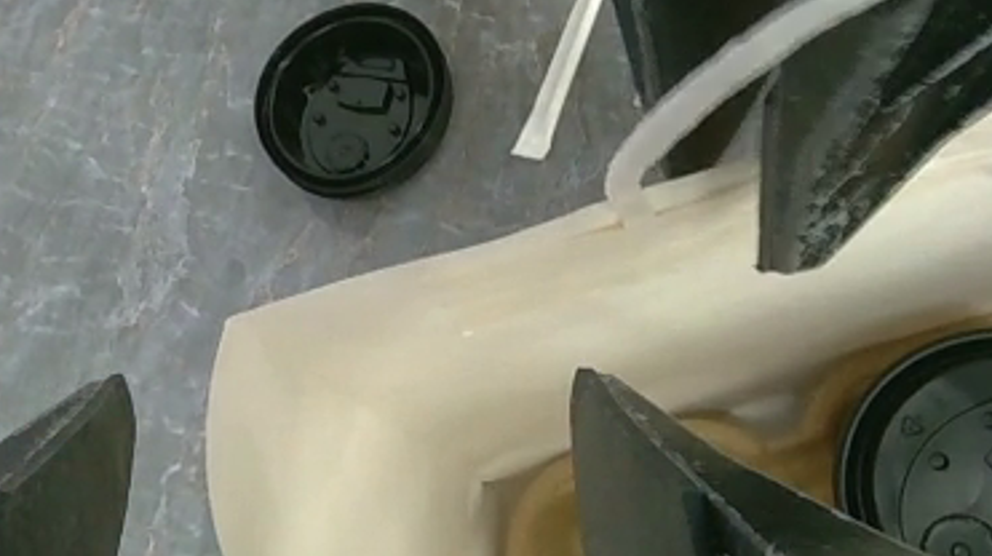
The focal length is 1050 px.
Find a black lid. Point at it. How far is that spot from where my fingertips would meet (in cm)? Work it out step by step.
Where the fingertips would meet: pixel (348, 402), depth ≈ 14.9 cm
Black lid: pixel (354, 94), depth ≈ 48.2 cm
Ahead = object depth - fingertip depth = 48.2 - 14.9 = 33.3 cm
Right of the fingertips ≈ -0.1 cm
Down from the fingertips ≈ -9.9 cm
Distance = √(ahead² + right² + down²) = √(33.3² + (-0.1)² + (-9.9)²) = 34.7 cm
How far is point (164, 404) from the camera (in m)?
0.478
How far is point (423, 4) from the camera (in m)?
0.506
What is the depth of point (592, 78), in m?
0.473
